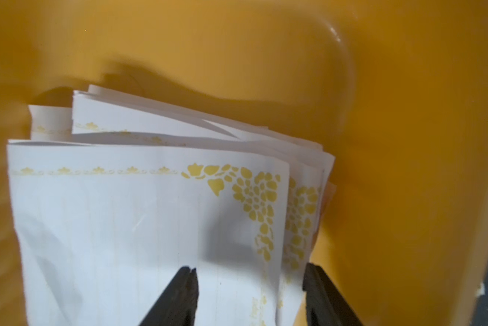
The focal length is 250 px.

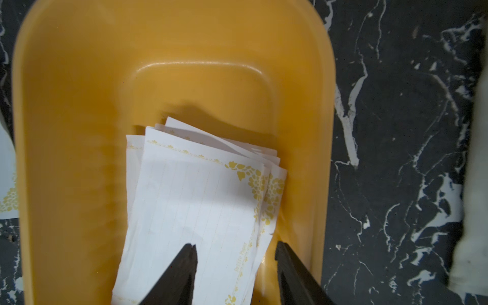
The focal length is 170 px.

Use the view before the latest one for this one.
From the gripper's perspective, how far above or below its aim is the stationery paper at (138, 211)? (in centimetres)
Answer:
You need 2.0 cm up.
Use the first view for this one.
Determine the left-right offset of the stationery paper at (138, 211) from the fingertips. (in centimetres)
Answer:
Just about 4.5 cm to the left.
